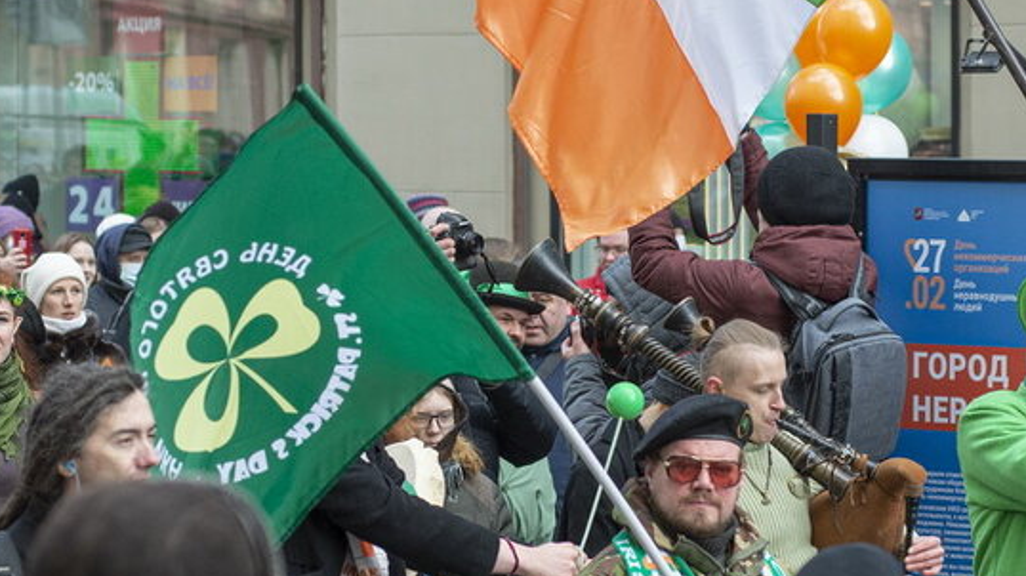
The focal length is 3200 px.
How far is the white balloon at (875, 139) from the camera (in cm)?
1340.6
